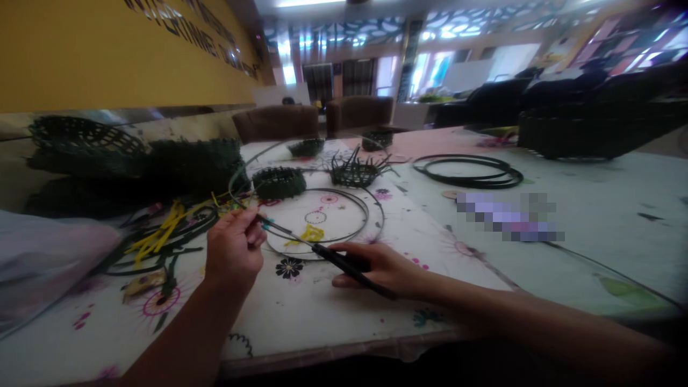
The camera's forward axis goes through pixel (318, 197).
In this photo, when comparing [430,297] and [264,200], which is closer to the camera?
[430,297]

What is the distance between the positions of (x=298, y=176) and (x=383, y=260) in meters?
0.39

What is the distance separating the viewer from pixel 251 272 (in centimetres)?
20.3

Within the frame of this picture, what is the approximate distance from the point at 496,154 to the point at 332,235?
0.83 metres

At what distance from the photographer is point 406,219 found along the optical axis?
1.275ft

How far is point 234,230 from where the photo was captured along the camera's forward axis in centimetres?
20.3

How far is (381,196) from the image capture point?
480 mm

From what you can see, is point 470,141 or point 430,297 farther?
point 470,141

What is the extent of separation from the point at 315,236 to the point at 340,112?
1.63 m

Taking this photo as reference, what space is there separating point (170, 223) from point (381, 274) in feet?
1.72

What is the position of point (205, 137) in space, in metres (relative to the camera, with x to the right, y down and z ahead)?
(-0.846, -0.594, 1.254)

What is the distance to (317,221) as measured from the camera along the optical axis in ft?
1.36

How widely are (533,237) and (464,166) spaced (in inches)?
15.01

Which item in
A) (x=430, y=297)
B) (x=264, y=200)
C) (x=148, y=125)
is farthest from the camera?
(x=148, y=125)

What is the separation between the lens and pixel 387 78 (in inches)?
163.67

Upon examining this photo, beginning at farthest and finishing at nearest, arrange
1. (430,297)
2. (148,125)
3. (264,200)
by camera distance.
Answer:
(148,125), (264,200), (430,297)

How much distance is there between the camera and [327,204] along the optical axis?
47.6cm

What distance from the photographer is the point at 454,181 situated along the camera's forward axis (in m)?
0.53

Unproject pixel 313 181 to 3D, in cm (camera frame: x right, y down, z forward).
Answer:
(-1.6, -7.7, 61.3)

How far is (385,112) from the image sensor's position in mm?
1575

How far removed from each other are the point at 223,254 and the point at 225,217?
0.08 metres

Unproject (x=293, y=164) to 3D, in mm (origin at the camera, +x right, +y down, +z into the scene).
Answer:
(-117, -201, 792)
